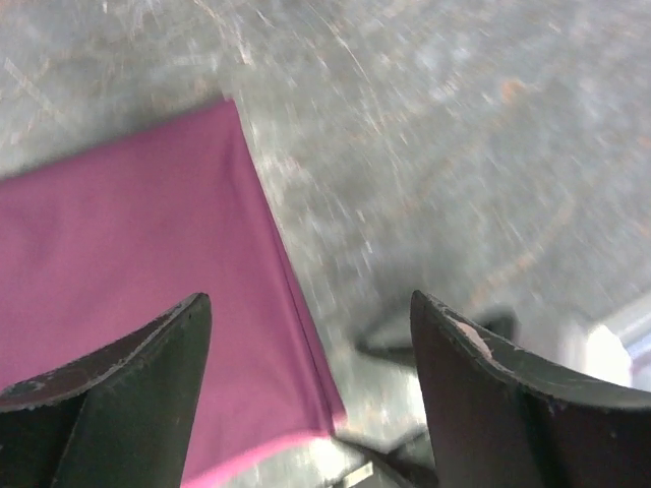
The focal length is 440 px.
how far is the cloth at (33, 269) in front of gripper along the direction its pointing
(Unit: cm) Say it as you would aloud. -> Five centimetres.
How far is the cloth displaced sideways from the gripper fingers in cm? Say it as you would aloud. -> Left fourteen centimetres.
